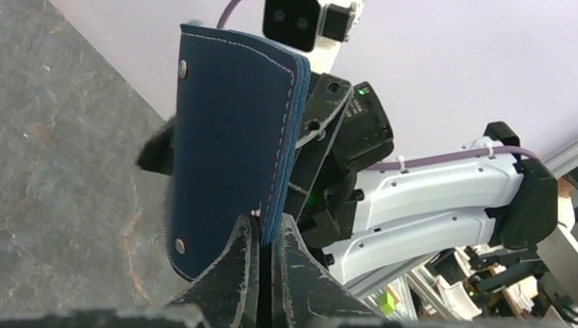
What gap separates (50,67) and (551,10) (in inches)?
28.21

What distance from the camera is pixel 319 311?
76 mm

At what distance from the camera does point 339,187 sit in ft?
1.36

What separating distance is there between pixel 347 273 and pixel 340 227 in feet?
0.31

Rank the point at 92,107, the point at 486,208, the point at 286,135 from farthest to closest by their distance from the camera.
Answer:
the point at 92,107 → the point at 486,208 → the point at 286,135

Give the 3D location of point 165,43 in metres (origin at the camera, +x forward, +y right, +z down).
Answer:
(0.751, -0.204, -0.199)

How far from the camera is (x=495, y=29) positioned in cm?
70.8

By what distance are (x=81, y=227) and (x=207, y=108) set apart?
367 millimetres

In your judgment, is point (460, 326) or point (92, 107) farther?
point (92, 107)

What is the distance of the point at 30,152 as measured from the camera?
465mm

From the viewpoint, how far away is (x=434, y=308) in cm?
138.6

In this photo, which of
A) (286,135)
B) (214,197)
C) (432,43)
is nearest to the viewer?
(286,135)

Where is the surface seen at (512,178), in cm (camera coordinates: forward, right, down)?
(46.9, 22.5, 1.5)

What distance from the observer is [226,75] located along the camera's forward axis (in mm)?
145

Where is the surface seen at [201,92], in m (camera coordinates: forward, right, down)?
(0.155, -0.030, -0.024)

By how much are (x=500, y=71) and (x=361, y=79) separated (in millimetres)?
217

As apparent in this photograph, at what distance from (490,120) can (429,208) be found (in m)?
0.36

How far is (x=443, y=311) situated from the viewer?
1387 millimetres

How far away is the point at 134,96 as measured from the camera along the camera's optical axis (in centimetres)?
72.4

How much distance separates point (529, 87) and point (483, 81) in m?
0.07

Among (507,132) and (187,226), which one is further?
(507,132)

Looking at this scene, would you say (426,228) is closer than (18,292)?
No

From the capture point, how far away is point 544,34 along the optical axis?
0.71 meters
